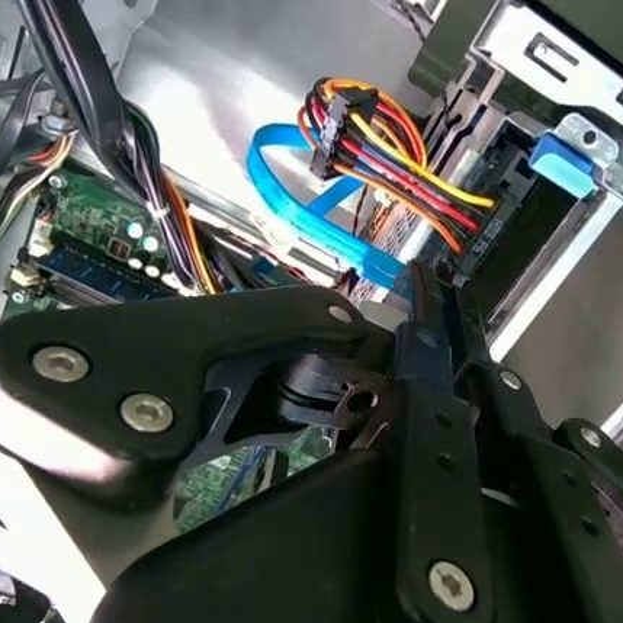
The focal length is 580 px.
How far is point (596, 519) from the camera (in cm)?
8.8
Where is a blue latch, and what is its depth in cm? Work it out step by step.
Position in the image: (562, 160)
Endpoints: (534, 146), (594, 184)
Size in the image = sqrt((594 - 534)**2 + (184 - 146)**2) = 71 px
Real size ~ 1.8 cm
Depth = focal length * real size / size in the image = 580 * 1.8 / 71 = 14.7 cm
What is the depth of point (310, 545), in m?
0.07
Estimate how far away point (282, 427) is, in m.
0.12
